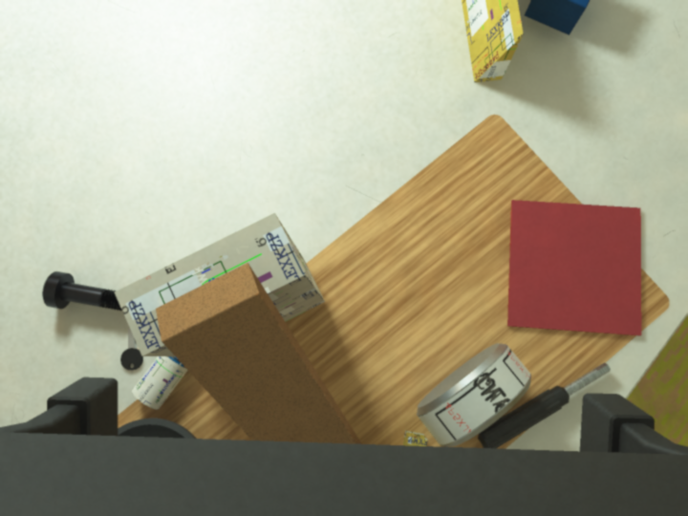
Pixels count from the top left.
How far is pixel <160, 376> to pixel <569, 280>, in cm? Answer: About 34.0 centimetres.
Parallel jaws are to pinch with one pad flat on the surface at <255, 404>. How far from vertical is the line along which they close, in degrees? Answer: About 54°.
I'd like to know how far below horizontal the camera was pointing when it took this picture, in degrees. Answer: About 80°.
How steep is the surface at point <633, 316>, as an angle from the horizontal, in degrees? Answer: About 0°.
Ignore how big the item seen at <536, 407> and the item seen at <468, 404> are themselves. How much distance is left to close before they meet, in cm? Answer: About 1.3 centimetres.
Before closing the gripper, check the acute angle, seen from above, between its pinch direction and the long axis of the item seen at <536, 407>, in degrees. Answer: About 32°.
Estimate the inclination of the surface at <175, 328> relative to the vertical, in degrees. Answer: About 55°.
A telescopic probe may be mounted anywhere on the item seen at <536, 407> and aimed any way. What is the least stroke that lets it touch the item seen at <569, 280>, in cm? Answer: About 2.4 centimetres.
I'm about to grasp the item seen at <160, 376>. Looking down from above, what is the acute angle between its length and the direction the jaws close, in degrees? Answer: About 56°.
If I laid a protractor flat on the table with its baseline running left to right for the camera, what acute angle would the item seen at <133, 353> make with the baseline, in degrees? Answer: About 78°.
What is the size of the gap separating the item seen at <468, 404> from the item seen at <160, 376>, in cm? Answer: About 18.2 centimetres.
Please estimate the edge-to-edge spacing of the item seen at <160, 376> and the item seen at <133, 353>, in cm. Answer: About 1.3 centimetres.
